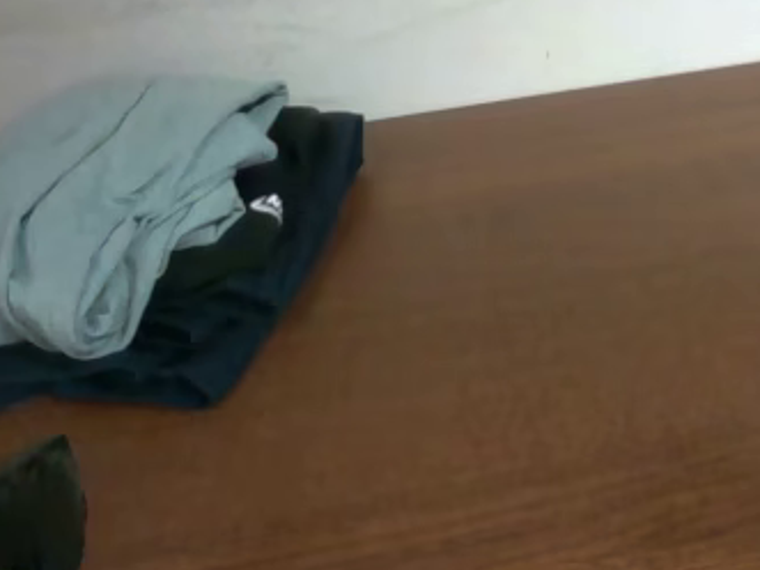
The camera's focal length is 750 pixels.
Query: For someone facing the lens head-on, which arm, left or right, could reach the grey garment at 97,191 without crossing their body?
Result: right
Query: If the navy garment at 210,318 swapped spots with whatever lies at the centre of the frame, would the navy garment at 210,318 head left or right?
Result: right
